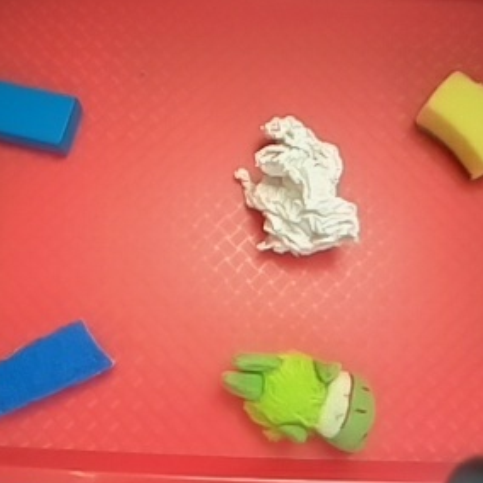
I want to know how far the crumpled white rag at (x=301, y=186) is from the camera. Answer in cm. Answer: 27.7 centimeters
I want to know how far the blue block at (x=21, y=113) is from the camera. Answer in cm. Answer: 29.2 centimeters
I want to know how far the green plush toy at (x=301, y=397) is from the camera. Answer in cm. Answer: 26.0 centimeters
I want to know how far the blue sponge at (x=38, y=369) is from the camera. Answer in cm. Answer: 27.4 centimeters
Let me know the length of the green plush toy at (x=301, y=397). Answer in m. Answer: 0.072 meters
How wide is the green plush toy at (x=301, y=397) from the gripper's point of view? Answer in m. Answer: 0.041 meters
